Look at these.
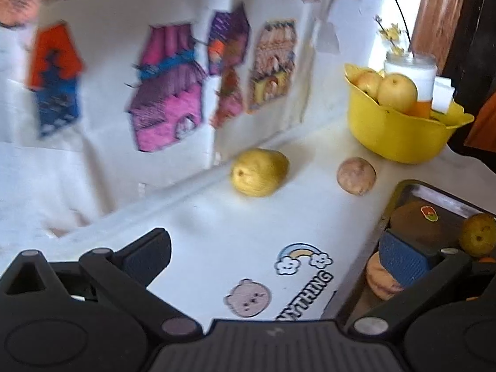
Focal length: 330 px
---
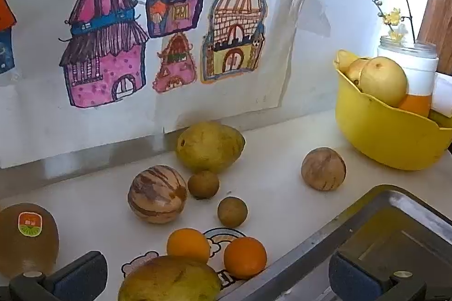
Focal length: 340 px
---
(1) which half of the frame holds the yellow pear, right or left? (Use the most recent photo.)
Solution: right
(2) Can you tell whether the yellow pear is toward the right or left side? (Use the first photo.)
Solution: right
